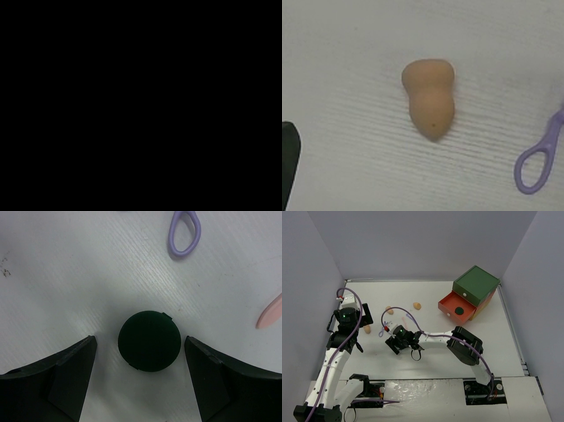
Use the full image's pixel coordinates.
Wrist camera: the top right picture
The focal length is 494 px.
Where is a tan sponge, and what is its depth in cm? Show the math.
Pixel: (430, 98)
Endpoints: (428, 59), (428, 138)
Size in pixels = 138 - 59 = 79 px
True size ≈ 5.6 cm
Distance from the camera = focal length × true size / size in pixels = 494 × 5.6 / 79 = 35.0 cm
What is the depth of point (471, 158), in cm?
36.1
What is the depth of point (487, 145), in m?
0.364
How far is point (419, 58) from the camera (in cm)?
37.9
